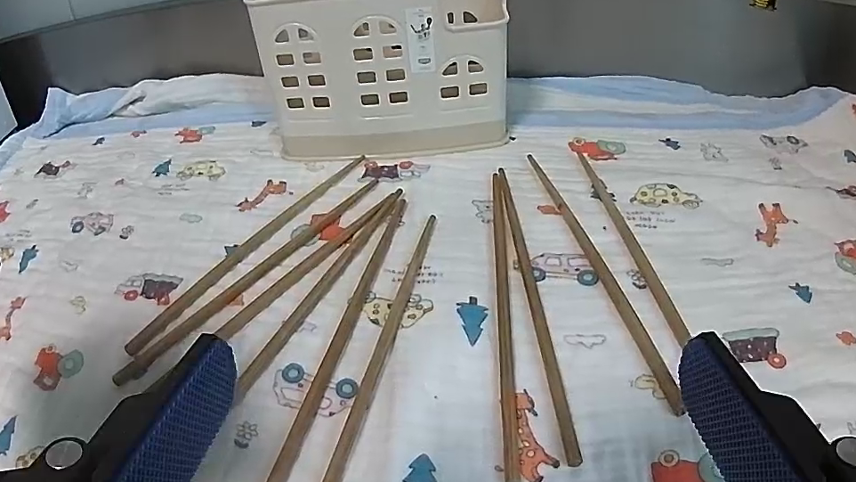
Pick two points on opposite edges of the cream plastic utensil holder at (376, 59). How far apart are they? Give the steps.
True span ≈ 18.8 cm
Opposite edges: (264, 70), (506, 50)
Apparent span = √((506 - 264)² + (70 - 50)²) = 243 px
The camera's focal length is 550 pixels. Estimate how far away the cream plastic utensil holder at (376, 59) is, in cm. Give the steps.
Distance = focal length × true span / apparent span = 550 × 18.8 / 243 = 42.6 cm
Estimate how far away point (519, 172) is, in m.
0.42
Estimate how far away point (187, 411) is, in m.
0.09
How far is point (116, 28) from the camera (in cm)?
52.3
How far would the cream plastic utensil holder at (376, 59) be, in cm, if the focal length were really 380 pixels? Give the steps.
Distance = focal length × true span / apparent span = 380 × 18.8 / 243 = 29.4 cm
